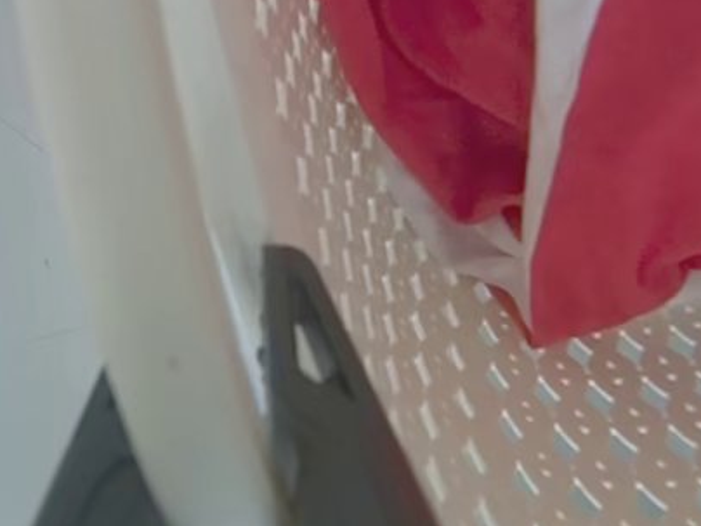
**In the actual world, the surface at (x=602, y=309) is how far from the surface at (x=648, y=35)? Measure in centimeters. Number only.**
6.0

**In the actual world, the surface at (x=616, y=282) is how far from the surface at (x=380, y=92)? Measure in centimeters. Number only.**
6.0

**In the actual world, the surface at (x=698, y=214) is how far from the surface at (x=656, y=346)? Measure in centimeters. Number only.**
4.8

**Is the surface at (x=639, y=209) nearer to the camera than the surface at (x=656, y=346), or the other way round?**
surface at (x=639, y=209)

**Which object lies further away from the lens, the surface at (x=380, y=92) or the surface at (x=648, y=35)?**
surface at (x=380, y=92)

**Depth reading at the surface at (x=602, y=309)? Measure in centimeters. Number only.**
18.5

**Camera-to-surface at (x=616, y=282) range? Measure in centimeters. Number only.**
18.0

